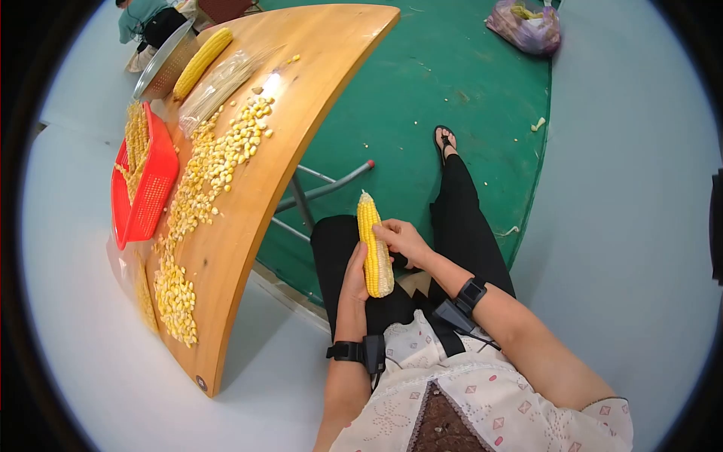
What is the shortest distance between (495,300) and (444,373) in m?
0.15

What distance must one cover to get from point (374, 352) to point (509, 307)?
231mm

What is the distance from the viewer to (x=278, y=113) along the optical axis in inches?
10.50

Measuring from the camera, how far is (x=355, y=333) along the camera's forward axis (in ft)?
1.25

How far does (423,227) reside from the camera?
0.96 m

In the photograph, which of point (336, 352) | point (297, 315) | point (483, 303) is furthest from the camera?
point (297, 315)

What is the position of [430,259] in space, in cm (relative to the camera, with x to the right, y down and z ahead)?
(9.0, 5.2, 37.9)

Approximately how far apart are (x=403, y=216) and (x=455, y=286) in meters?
0.62

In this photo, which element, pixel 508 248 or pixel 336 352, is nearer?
pixel 336 352

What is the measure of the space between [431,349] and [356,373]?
133 millimetres

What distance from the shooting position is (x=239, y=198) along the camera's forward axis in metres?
0.26

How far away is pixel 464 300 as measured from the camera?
341mm

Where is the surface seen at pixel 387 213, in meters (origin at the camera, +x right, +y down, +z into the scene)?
(0.046, -0.060, 0.971)

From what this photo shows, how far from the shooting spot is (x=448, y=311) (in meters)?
0.34

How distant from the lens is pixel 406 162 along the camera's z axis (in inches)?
38.39

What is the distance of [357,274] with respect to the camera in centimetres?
41.0

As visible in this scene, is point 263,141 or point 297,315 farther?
point 297,315

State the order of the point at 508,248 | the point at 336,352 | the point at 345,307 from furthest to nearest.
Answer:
the point at 508,248, the point at 345,307, the point at 336,352

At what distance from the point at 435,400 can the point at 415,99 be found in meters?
1.16

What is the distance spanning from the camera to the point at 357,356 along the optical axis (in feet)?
1.17

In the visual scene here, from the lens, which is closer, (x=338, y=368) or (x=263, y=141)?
(x=263, y=141)

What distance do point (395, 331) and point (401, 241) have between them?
0.17 metres

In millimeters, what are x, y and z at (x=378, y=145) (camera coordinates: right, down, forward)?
(11, -371, 998)
